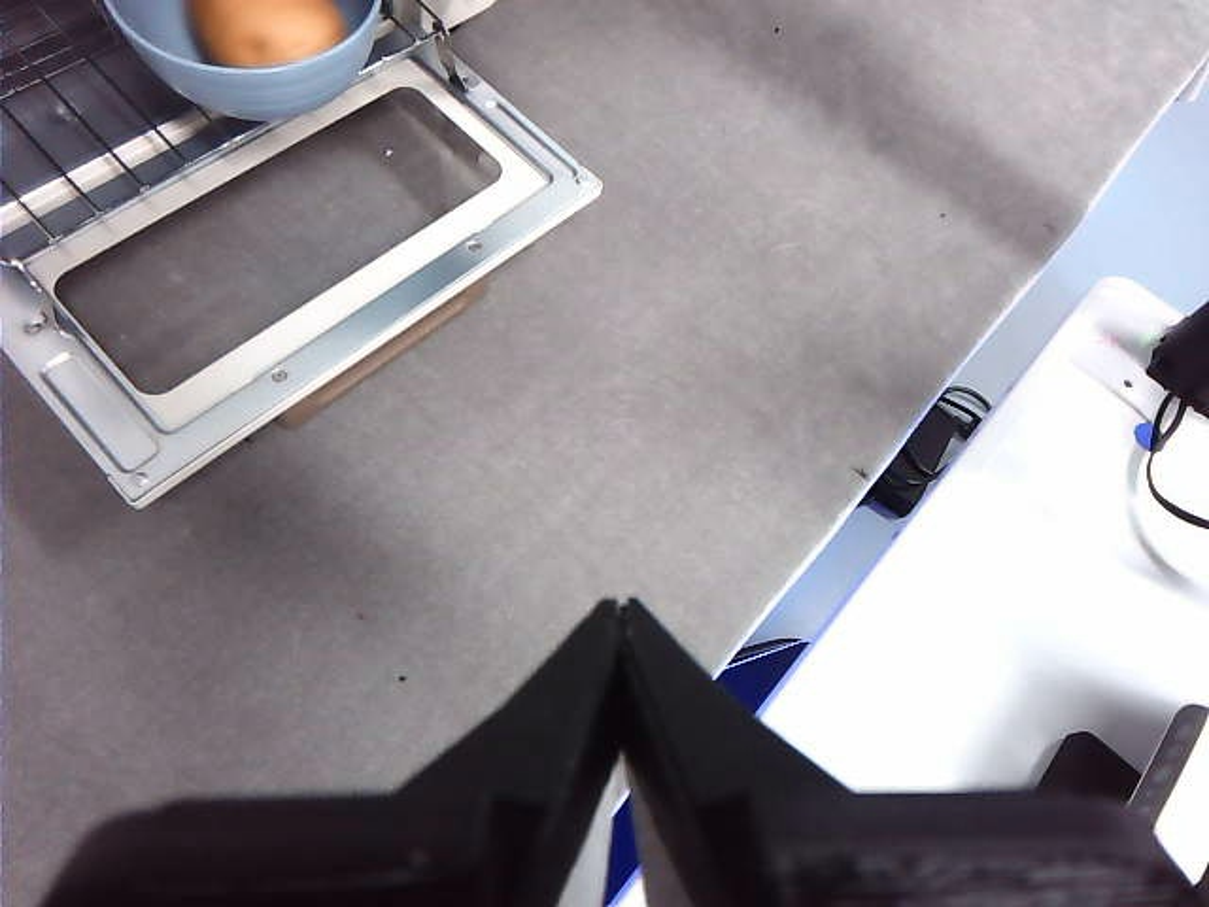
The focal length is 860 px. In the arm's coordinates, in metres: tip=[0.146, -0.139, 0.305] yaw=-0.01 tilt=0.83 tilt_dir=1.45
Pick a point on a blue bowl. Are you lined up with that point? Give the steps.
Blue bowl: pixel (250, 93)
Where the gripper would land if lowered straight down: (545, 815)
Offset right in the image ≈ -0.150 m
Offset up in the image ≈ 0.304 m
Image right, in the arm's axes = (cos(yaw), sin(yaw)) = (cos(-0.01), sin(-0.01)) = (1.000, -0.010)
Image up, in the arm's axes = (-sin(yaw), cos(yaw)) = (0.010, 1.000)
Move = offset right × image right + offset up × image up = -0.150 × (1.000, -0.010) + 0.304 × (0.010, 1.000) = (-0.147, 0.305) m
Goal = tip + move = (0.146, -0.139) + (-0.147, 0.305) = (-0.001, 0.166) m
Distance to move = √((-0.147)² + 0.305²) = 0.339 m
Lined up (within 0.02 m)? 0.339 ≥ 0.02, so no
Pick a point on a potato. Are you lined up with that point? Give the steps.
Potato: pixel (240, 33)
Where the gripper would land if lowered straight down: (545, 815)
Offset right in the image ≈ -0.165 m
Offset up in the image ≈ 0.350 m
Image right, in the arm's axes = (cos(yaw), sin(yaw)) = (cos(-0.01), sin(-0.01)) = (1.000, -0.010)
Image up, in the arm's axes = (-sin(yaw), cos(yaw)) = (0.010, 1.000)
Move = offset right × image right + offset up × image up = -0.165 × (1.000, -0.010) + 0.350 × (0.010, 1.000) = (-0.162, 0.352) m
Goal = tip + move = (0.146, -0.139) + (-0.162, 0.352) = (-0.016, 0.213) m
Distance to move = √((-0.162)² + 0.352²) = 0.387 m
Lined up (within 0.02 m)? 0.387 ≥ 0.02, so no
